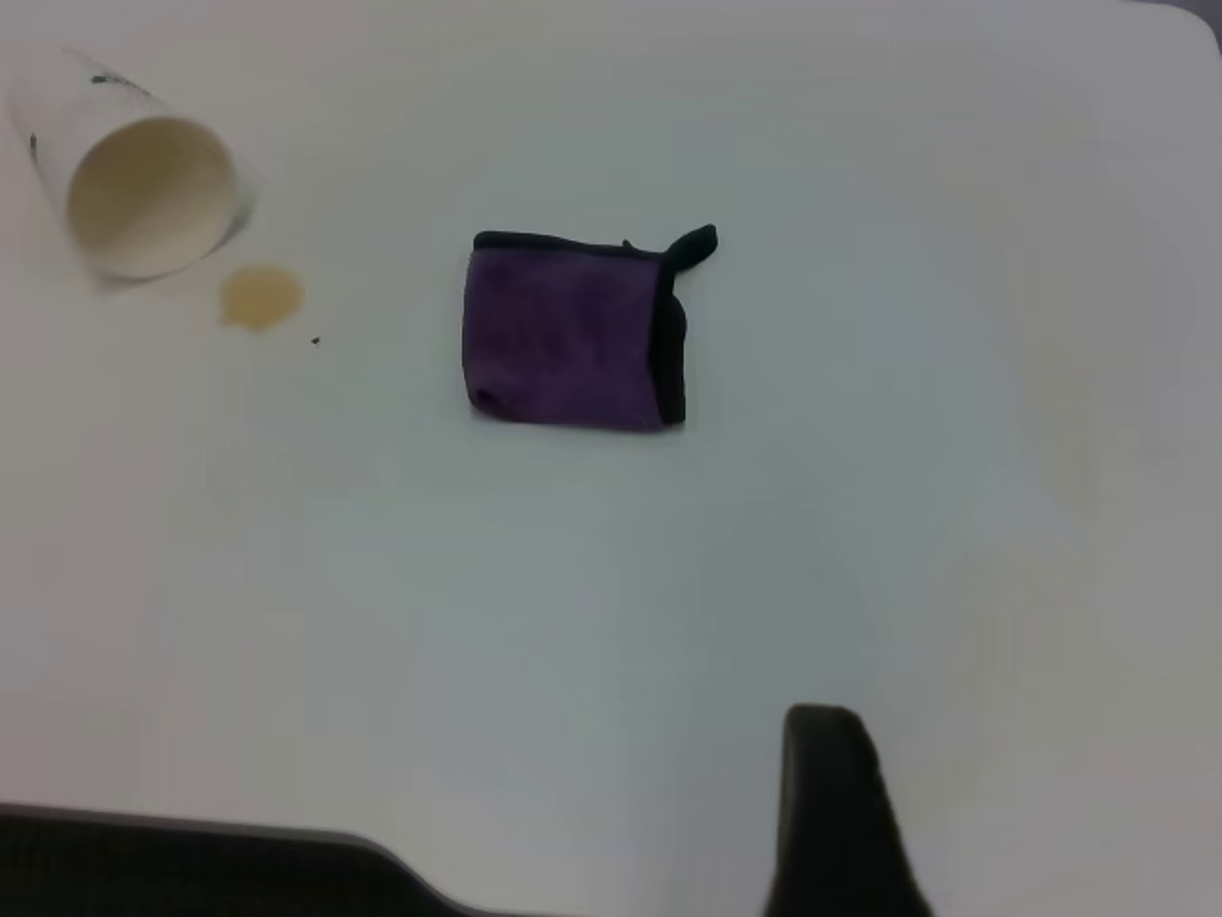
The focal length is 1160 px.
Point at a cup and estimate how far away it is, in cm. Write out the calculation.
Location: (138, 180)
Endpoints: (48, 193), (193, 120)
Size in pixels = √((193 − 48)² + (193 − 120)²) = 162 px
True size ≈ 7.8 cm
Distance from the camera = focal length × true size / size in pixels = 1160 × 7.8 / 162 = 55.9 cm
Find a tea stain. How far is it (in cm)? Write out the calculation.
Location: (260, 295)
Endpoints: (222, 298), (302, 298)
Size in pixels = 302 − 222 = 80 px
True size ≈ 4.1 cm
Distance from the camera = focal length × true size / size in pixels = 1160 × 4.1 / 80 = 59.5 cm
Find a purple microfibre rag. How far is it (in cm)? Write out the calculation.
Location: (575, 329)
Endpoints: (464, 312), (685, 329)
Size in pixels = √((685 − 464)² + (329 − 312)²) = 222 px
True size ≈ 11.0 cm
Distance from the camera = focal length × true size / size in pixels = 1160 × 11.0 / 222 = 57.5 cm
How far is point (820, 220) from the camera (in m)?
0.640
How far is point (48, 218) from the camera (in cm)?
62.8
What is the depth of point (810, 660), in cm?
50.9
